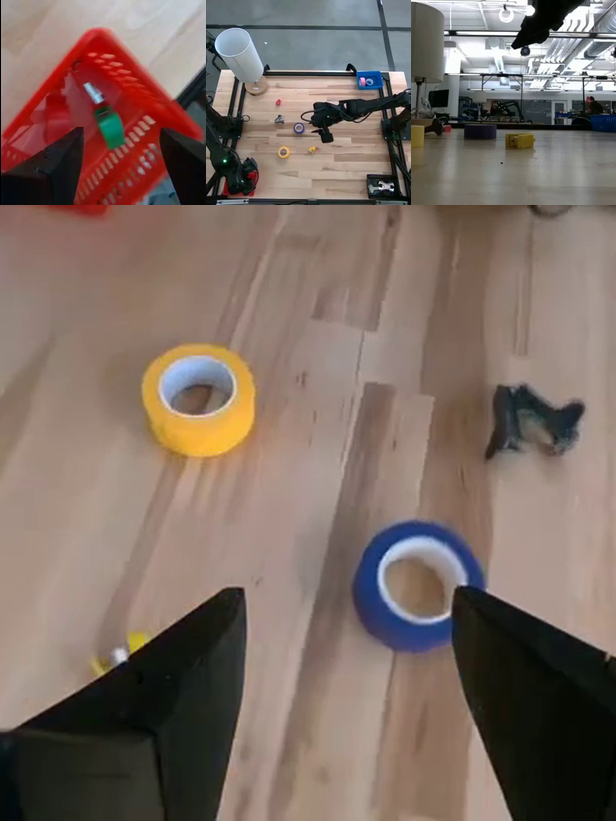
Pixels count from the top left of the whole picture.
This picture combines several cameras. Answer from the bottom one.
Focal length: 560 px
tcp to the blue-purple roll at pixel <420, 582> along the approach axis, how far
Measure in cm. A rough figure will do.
17 cm along the approach axis.
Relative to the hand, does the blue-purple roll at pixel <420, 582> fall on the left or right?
Right, judging by the image.
